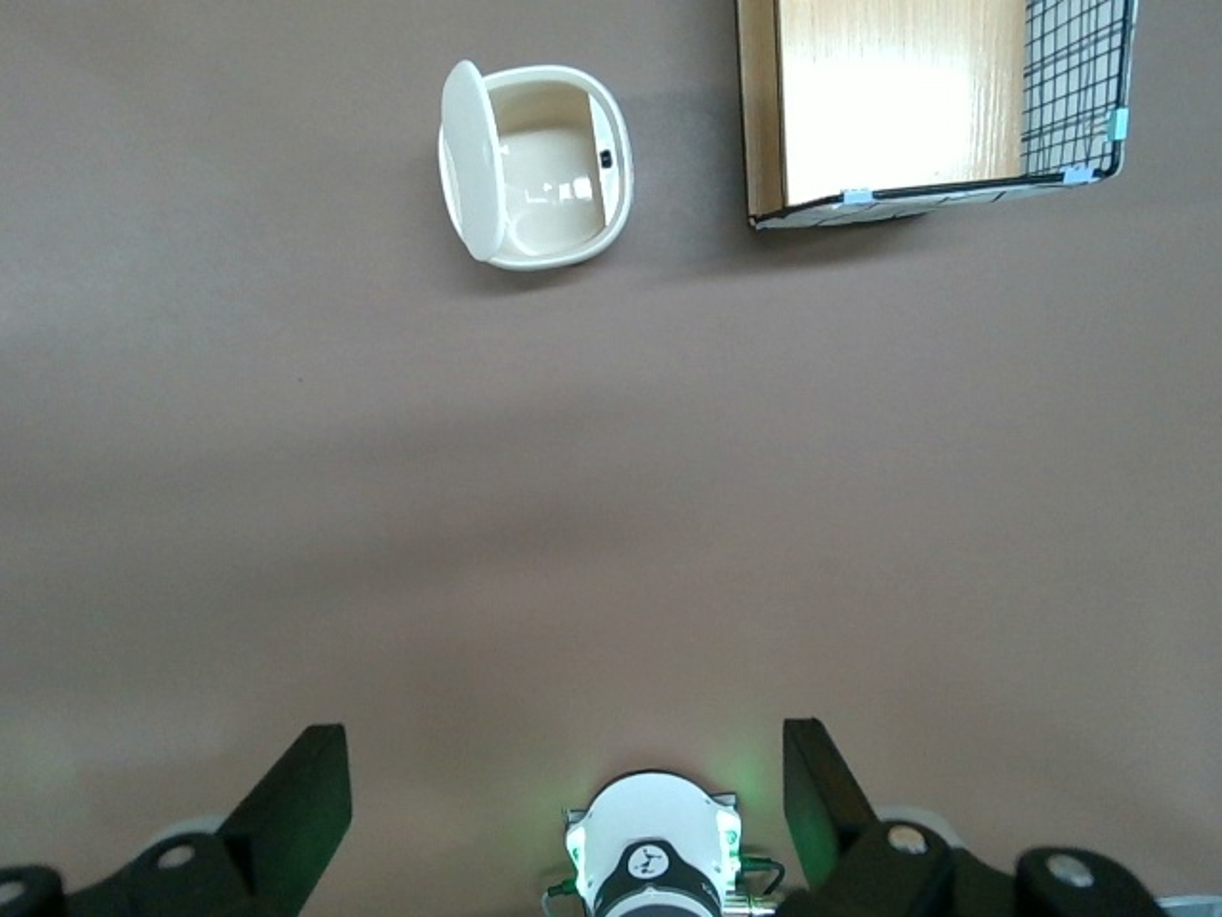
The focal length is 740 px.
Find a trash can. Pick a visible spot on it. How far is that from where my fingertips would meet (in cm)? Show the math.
Where the fingertips would meet: at (573, 713), depth ≈ 15.5 cm
Trash can: at (545, 172), depth ≈ 63.1 cm
Ahead = object depth - fingertip depth = 63.1 - 15.5 = 47.6 cm
Right of the fingertips ≈ -5.4 cm
Down from the fingertips ≈ -30.0 cm
Distance = √(ahead² + right² + down²) = √(47.6² + (-5.4)² + (-30.0)²) = 56.5 cm
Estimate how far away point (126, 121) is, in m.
0.628
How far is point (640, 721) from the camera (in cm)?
77.5
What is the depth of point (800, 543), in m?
0.724
